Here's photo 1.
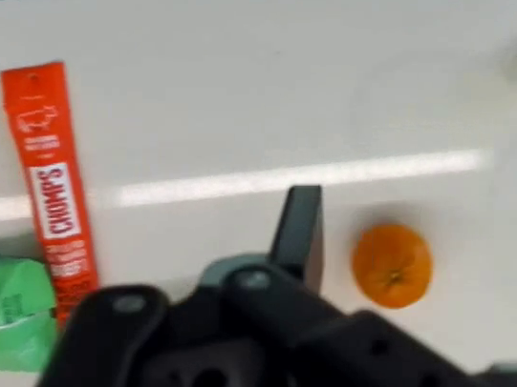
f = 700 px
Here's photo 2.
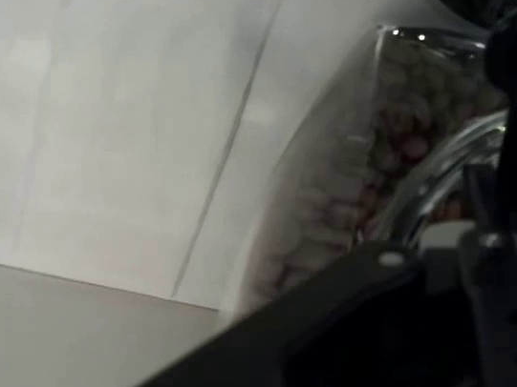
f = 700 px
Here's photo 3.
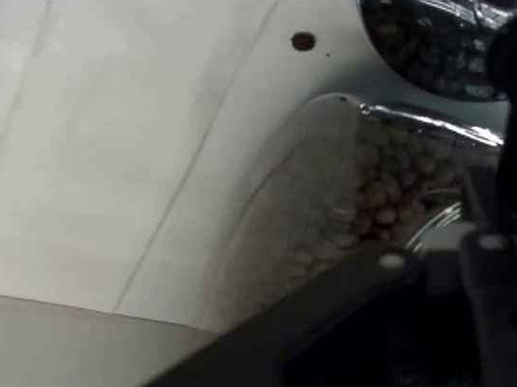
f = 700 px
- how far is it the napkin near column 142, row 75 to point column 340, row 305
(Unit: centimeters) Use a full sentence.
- Taking depth into account, the napkin near column 142, row 75 and point column 340, row 305 are 23.1 cm apart.
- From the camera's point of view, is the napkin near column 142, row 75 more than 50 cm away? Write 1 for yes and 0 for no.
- 0
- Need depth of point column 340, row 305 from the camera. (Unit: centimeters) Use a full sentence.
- The estimated depth of point column 340, row 305 from the camera is 10.8 cm.
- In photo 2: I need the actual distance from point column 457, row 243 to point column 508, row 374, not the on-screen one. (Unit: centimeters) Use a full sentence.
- The actual distance between point column 457, row 243 and point column 508, row 374 is close to 4.5 cm.
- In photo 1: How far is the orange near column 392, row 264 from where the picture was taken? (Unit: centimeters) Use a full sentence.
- The photo places the orange near column 392, row 264 at a depth of 43.6 cm.
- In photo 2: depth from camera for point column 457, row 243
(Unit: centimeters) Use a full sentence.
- Measured from the camera, point column 457, row 243 is 12.6 cm away.
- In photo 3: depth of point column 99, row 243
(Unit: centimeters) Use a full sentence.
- Point column 99, row 243 has a depth from the camera of 38.6 cm.
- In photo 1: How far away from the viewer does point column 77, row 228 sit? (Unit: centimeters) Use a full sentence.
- Point column 77, row 228 is at a depth of 44.4 cm.
